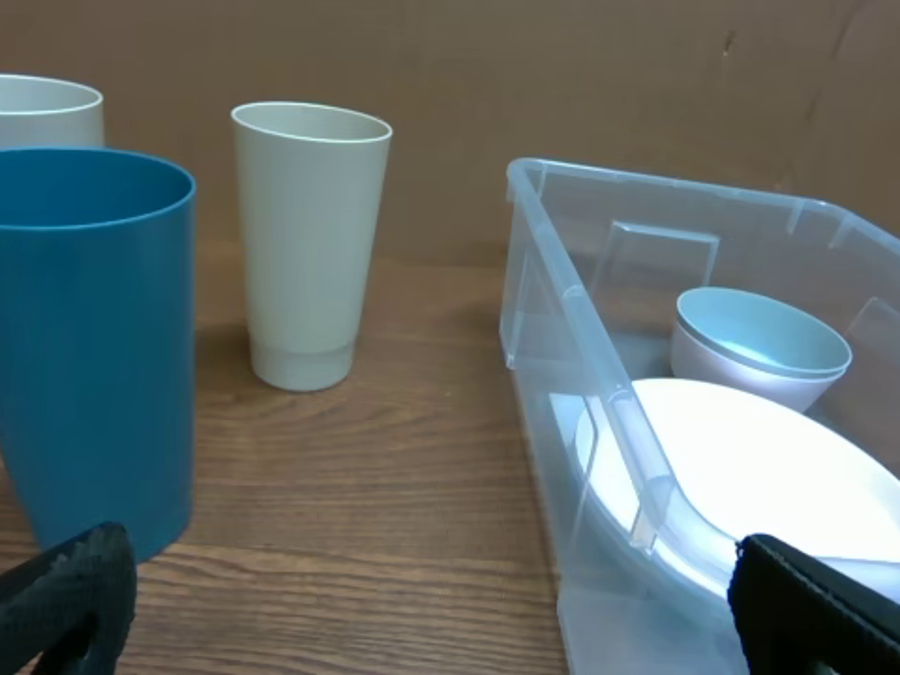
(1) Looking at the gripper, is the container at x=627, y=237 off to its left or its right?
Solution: Right
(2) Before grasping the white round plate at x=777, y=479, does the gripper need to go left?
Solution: No
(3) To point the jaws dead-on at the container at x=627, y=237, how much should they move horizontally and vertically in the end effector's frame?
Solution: Right: 5.9 inches, down: 2.7 inches
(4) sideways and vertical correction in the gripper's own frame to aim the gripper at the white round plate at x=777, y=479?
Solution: Right: 7.7 inches, down: 6.1 inches
